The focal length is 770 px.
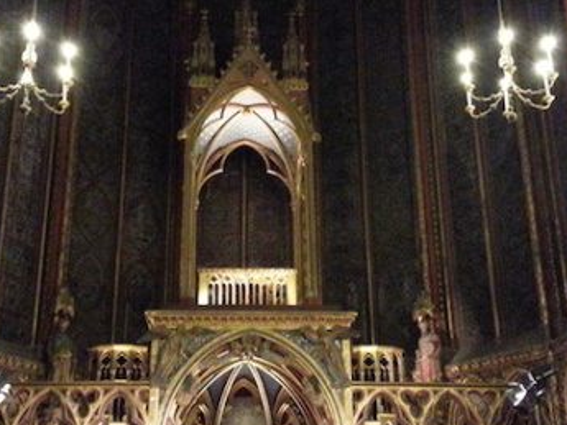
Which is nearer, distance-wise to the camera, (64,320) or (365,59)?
(64,320)

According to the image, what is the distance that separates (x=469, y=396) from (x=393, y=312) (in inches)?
204

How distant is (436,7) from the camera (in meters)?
20.4

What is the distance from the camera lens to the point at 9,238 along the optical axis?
16.5m

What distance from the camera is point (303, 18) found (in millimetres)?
21499

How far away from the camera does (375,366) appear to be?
15103mm

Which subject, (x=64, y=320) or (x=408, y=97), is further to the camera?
(x=408, y=97)

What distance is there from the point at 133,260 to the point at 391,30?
9421 mm

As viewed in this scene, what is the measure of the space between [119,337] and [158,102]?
6.56 metres

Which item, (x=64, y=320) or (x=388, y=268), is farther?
(x=388, y=268)

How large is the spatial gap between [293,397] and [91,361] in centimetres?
427

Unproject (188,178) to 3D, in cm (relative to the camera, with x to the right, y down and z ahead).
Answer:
(-212, -76, 1709)

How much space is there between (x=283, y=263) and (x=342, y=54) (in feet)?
20.7

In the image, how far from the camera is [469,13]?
19006mm

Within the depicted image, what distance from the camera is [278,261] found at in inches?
779

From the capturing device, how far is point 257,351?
14.7 metres

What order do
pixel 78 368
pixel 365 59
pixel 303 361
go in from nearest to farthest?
pixel 303 361 < pixel 78 368 < pixel 365 59

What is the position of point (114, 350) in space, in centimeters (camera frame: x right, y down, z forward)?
(-344, 280, 1545)

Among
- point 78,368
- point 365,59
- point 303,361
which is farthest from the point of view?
point 365,59

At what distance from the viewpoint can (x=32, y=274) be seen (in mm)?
17076

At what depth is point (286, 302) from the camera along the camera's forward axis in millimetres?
16520

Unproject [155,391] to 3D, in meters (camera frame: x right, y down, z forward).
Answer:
(-2.32, 3.25, 13.79)

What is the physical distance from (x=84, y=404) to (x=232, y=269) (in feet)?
13.9
